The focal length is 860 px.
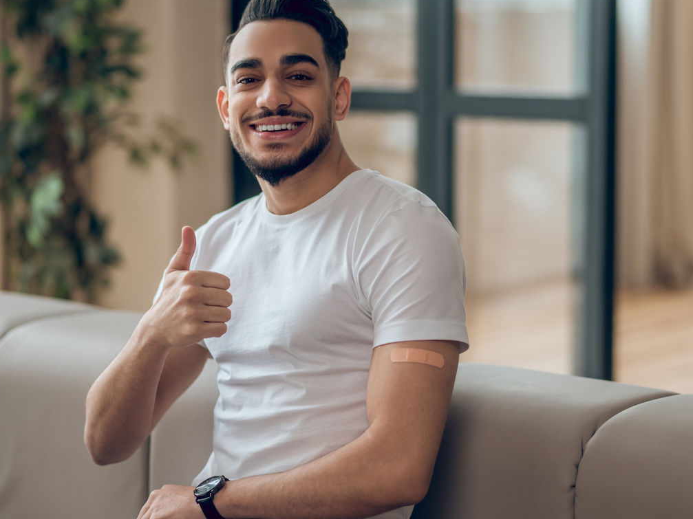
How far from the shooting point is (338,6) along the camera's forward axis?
330 cm

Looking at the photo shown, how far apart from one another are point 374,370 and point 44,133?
252cm

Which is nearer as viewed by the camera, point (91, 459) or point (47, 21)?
point (91, 459)

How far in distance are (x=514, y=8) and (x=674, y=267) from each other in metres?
2.53

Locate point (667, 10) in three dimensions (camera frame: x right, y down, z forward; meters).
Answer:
(1.85, -1.44, 4.93)

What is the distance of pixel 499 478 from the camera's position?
103 cm

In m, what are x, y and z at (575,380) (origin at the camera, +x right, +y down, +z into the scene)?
(0.30, 0.16, 1.14)

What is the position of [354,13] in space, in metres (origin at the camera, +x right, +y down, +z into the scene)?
(0.03, -0.94, 3.28)

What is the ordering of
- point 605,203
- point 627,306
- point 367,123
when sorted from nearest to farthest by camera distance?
point 605,203, point 367,123, point 627,306

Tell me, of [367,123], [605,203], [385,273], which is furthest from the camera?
[367,123]

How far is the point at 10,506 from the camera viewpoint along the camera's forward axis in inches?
58.2

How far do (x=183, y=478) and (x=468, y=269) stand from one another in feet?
7.99

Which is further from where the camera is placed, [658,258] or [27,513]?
[658,258]

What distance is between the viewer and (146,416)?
48.7 inches

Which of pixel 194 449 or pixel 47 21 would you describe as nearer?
pixel 194 449

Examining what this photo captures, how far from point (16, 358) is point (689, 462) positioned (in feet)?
3.58

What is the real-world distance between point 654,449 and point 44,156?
2811 mm

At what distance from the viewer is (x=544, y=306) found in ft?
11.8

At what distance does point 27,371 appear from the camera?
146 centimetres

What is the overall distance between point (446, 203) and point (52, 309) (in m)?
1.69

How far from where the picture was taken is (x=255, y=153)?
122cm

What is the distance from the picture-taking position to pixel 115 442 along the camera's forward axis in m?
1.25

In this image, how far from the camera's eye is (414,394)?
98 cm
